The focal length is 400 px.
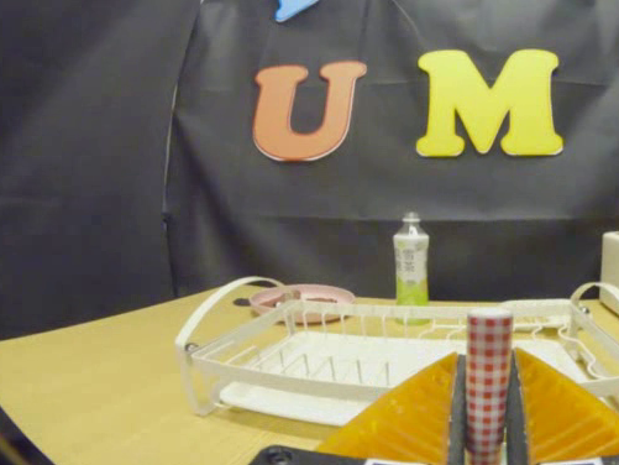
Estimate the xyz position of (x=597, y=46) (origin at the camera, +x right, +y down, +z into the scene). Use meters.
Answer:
(0.665, -0.542, 0.688)

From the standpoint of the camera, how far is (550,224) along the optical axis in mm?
752

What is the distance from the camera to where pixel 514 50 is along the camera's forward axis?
2.565 feet

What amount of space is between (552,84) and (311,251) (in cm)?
75.0

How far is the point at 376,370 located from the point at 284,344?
0.134 meters

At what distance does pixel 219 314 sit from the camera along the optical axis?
0.705 meters

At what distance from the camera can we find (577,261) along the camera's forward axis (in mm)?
726

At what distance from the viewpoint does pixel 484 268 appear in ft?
2.688

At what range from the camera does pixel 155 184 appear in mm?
1090

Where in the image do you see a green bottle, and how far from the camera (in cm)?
(410,260), 63.7 cm

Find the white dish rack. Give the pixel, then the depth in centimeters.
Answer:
(329, 354), 48.6 centimeters

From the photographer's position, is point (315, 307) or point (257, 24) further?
point (257, 24)

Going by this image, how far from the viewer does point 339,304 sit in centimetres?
52.9

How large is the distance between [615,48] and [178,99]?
124.7 centimetres

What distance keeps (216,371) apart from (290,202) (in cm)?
71.5

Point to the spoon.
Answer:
[488, 396]

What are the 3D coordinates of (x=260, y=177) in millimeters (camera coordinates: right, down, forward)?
(-135, -155, 1031)

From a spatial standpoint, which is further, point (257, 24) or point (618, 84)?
point (257, 24)

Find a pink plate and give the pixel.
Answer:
(300,299)

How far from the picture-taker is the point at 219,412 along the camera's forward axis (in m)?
0.348

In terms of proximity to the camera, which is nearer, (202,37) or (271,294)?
(271,294)
